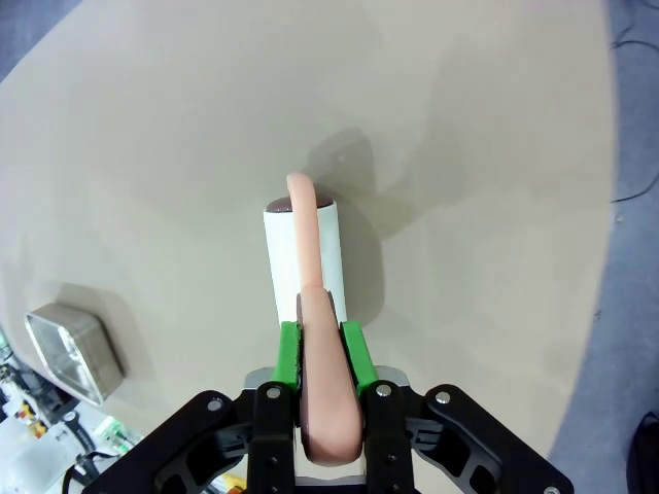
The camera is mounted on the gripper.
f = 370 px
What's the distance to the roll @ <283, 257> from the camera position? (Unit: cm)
21.6 centimetres
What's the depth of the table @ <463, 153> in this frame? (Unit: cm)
20.2 centimetres
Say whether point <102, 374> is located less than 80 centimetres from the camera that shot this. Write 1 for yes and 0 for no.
1
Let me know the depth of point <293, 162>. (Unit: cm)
24.5 centimetres
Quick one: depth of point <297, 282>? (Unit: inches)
8.5 inches
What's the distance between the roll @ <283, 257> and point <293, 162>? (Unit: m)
0.070 metres
